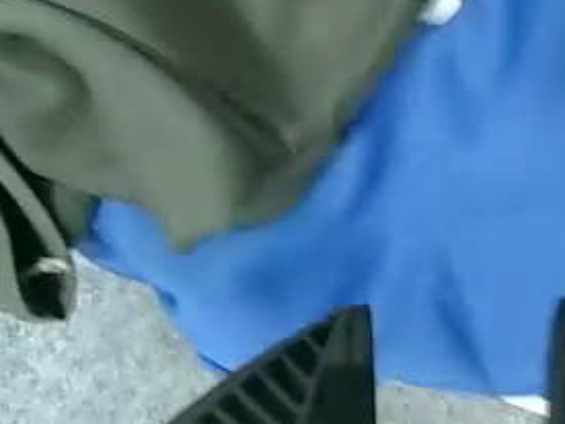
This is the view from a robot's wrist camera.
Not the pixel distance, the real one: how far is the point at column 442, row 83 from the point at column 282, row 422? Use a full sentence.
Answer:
The distance of the point at column 442, row 83 from the point at column 282, row 422 is about 111 millimeters.
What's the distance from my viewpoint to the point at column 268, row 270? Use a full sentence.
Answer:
The distance from the camera to the point at column 268, row 270 is 224 millimeters.
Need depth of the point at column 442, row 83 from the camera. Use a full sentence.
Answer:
The point at column 442, row 83 has a depth from the camera of 202 millimeters.
